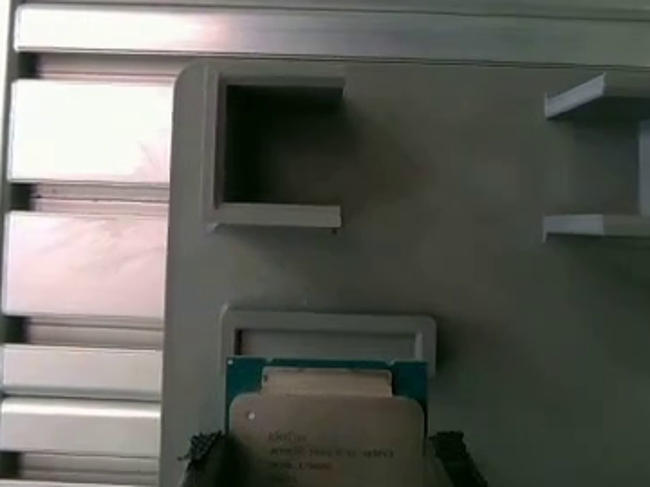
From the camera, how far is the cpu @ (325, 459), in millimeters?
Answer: Around 158 mm
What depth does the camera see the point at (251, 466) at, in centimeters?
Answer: Around 15.7 cm
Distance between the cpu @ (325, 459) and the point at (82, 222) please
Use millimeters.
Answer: Around 104 mm
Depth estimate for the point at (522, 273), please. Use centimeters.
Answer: Around 20.9 cm
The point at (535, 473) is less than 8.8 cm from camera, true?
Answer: No
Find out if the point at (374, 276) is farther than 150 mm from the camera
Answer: Yes
